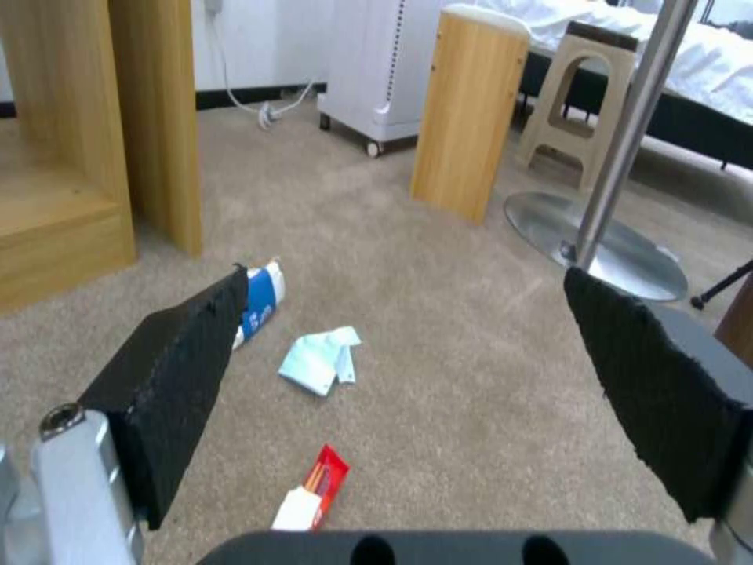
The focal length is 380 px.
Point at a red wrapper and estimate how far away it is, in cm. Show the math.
Location: (325, 477)
Endpoints: (305, 479), (335, 495)
Apparent span = sqrt((335 - 305)^2 + (495 - 479)^2) = 34 px
Physical span ≈ 3.9 cm
Distance = focal length * physical span / apparent span = 380 * 3.9 / 34 = 43.6 cm
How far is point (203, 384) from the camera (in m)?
0.09
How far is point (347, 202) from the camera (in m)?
1.03
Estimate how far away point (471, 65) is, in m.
0.95
